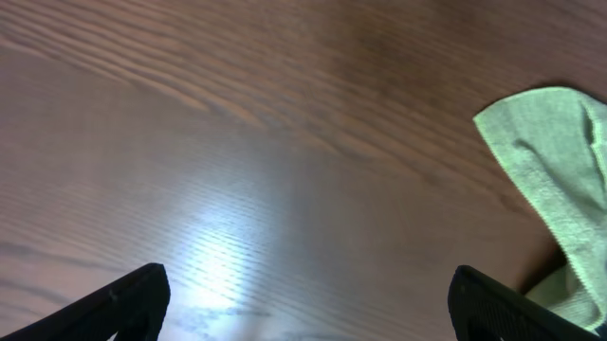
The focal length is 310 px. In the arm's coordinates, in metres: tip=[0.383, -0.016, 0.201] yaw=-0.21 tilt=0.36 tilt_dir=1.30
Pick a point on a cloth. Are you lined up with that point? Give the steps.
Cloth: pixel (542, 127)
Where the gripper would land: (299, 185)
Gap right in the picture ≈ 0.239 m
Gap up in the picture ≈ 0.059 m
Picture right, in the arm's axes = (cos(yaw), sin(yaw)) = (cos(-0.21), sin(-0.21)) = (0.978, -0.208)
Picture up, in the arm's axes = (-sin(yaw), cos(yaw)) = (0.208, 0.978)
Move = gap right · picture right + gap up · picture up = 0.239 · (0.978, -0.208) + 0.059 · (0.208, 0.978) = (0.246, 0.008) m
Target = tip + move = (0.383, -0.016) + (0.246, 0.008) = (0.629, -0.008) m
Distance to move = √(0.246² + 0.008²) = 0.246 m
Lined up (within 0.02 m)? 0.246 ≥ 0.02, so no
